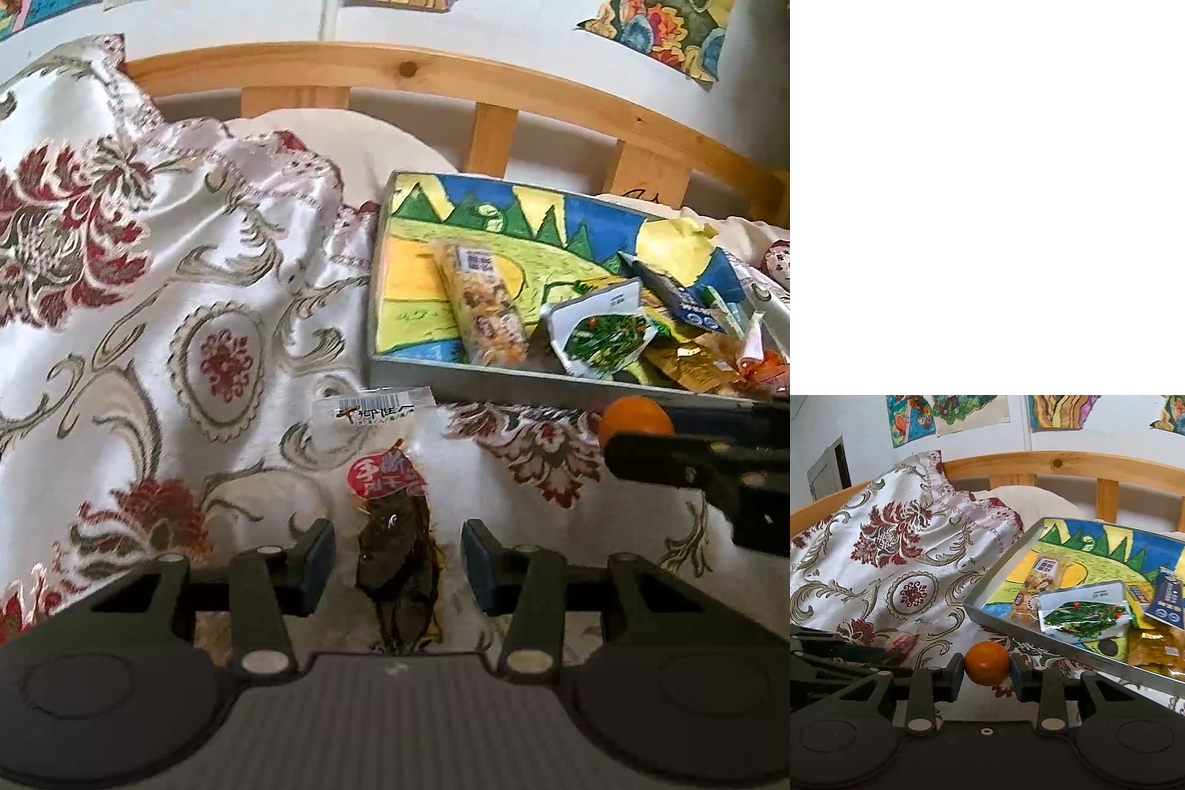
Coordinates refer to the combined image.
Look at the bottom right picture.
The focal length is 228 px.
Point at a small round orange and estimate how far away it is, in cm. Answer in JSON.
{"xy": [986, 661], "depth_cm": 13.2}
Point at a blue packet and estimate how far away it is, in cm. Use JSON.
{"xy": [1167, 599], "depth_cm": 18.8}
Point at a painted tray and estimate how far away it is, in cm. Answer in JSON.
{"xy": [1091, 660], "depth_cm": 19.9}
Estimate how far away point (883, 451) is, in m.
0.712
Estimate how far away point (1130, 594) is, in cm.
22.7
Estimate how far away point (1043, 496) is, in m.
0.432
